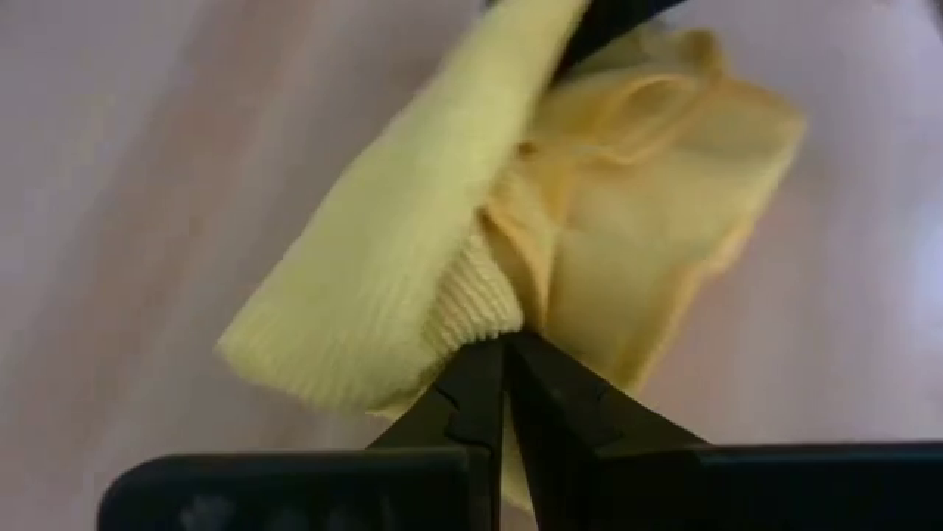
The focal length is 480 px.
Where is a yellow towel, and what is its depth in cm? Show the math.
Pixel: (551, 213)
Edge pixels: (383, 134), (662, 344)
Span in the image = sqrt((662 - 383)^2 + (344 - 134)^2) = 349 px
True span: about 7.3 cm
Distance = focal length * true span / span in the image = 480 * 7.3 / 349 = 10.0 cm
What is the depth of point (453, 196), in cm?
9.3
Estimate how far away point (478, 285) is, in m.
0.093
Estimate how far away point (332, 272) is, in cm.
8.9
